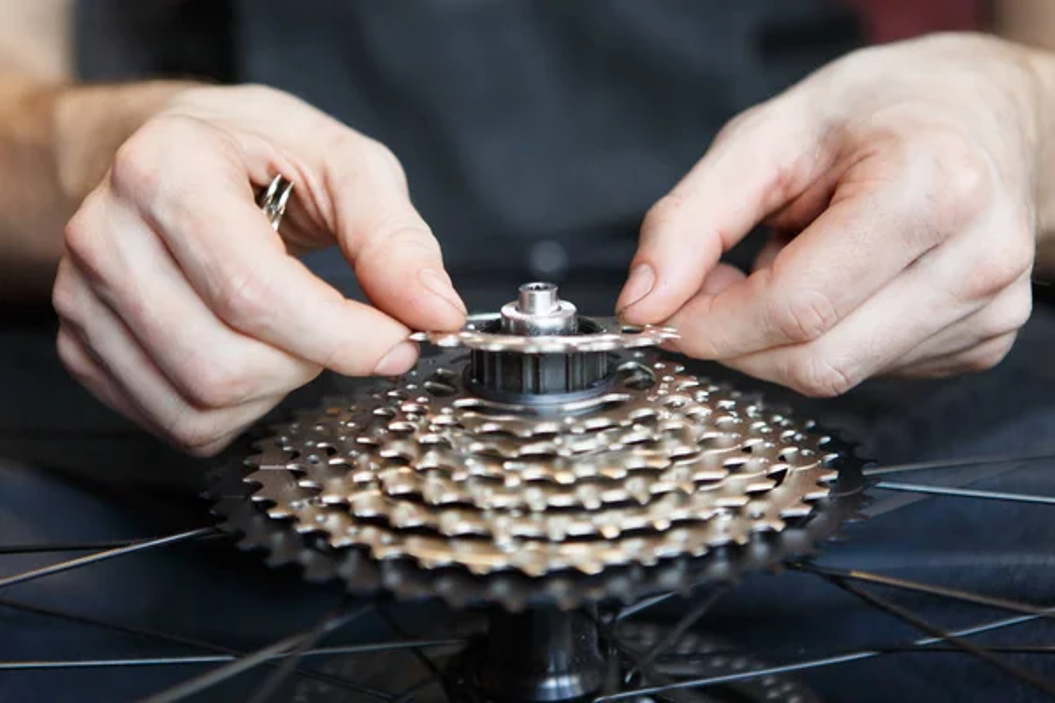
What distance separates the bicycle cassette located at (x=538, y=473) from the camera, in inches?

15.7 in.

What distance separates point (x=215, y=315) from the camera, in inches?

18.2 in.

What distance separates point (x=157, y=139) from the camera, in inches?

18.4 in.

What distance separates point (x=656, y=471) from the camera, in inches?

16.1 in.

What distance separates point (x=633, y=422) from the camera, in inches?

16.7 in.

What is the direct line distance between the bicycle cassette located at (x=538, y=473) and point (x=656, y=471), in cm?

2.9 cm.

